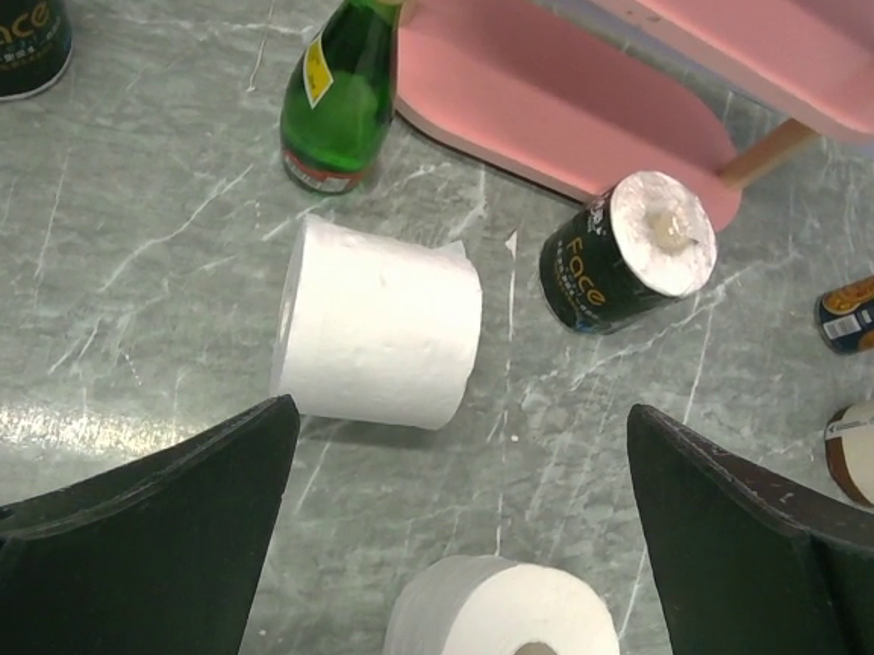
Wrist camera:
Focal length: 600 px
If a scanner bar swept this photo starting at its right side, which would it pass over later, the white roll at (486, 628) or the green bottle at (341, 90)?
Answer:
the green bottle
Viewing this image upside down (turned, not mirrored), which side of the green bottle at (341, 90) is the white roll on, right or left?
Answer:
left
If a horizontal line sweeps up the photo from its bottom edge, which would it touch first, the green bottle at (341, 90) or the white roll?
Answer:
the white roll
